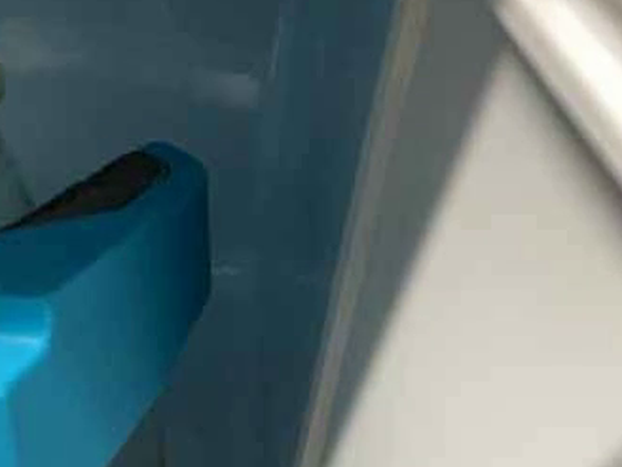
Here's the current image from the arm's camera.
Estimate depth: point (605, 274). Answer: 6.6cm
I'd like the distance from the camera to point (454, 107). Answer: 10.4cm
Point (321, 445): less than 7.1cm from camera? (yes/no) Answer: no
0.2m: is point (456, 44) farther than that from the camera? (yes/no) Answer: no
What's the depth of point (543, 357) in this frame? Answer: 7.5cm
